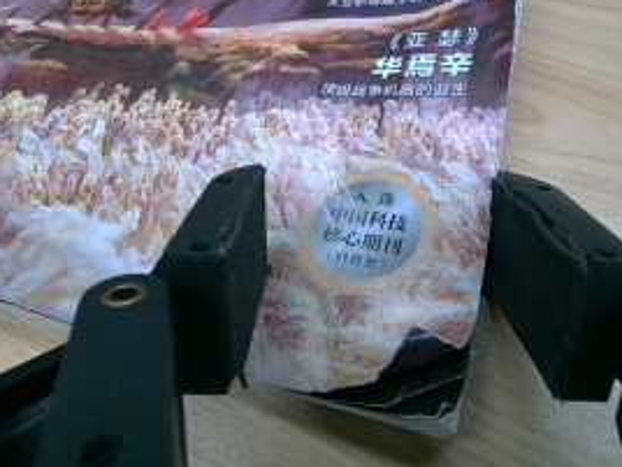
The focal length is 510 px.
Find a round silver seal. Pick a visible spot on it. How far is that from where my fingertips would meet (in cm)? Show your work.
Where the fingertips would meet: pixel (375, 222), depth ≈ 11.2 cm
Round silver seal: pixel (365, 231), depth ≈ 9.8 cm
Forward = object depth - fingertip depth = 9.8 - 11.2 = -1.4 cm
Right of the fingertips ≈ -0.3 cm
Down from the fingertips ≈ 0.1 cm
Distance = √(forward² + right² + down²) = √((-1.4)² + (-0.3)² + 0.1²) = 1.4 cm
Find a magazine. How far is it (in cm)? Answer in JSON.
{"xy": [175, 47], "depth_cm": 15.4}
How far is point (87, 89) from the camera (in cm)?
14.7
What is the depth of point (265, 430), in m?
0.098
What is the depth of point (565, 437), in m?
0.091
